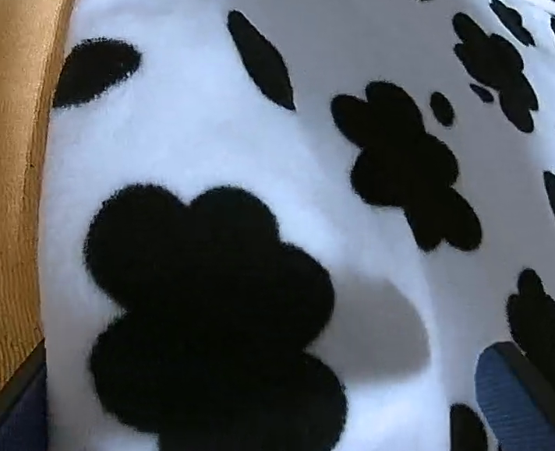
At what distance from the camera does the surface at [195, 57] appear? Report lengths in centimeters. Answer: 13.8
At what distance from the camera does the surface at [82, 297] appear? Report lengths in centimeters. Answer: 9.6
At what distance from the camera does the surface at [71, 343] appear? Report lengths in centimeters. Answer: 9.2
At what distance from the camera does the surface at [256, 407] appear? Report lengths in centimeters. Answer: 9.8
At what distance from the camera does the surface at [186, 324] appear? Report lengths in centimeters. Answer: 10.0
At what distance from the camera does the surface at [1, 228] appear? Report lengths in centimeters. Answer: 11.8
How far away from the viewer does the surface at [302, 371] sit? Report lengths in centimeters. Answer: 10.6
